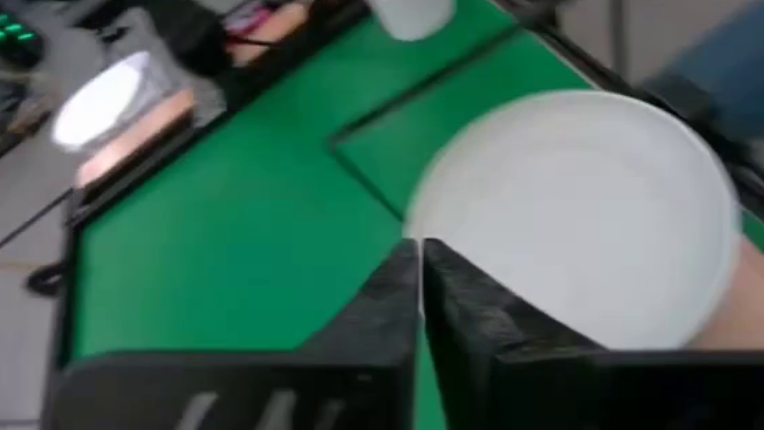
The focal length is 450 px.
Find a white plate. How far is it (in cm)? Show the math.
Position in the image: (576, 195)
Endpoints: (461, 131), (729, 282)
Apparent size = √((729 − 461)² + (282 − 131)²) = 308 px
Real size ≈ 19.0 cm
Depth = focal length × real size / apparent size = 450 × 19.0 / 308 = 27.8 cm
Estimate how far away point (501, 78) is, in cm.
47.7
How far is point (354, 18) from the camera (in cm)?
65.1
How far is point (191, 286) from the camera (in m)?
0.549
